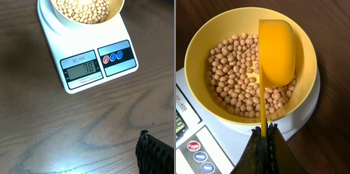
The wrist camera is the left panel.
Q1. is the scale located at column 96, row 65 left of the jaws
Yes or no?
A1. no

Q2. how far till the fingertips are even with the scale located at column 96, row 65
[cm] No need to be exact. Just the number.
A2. 20

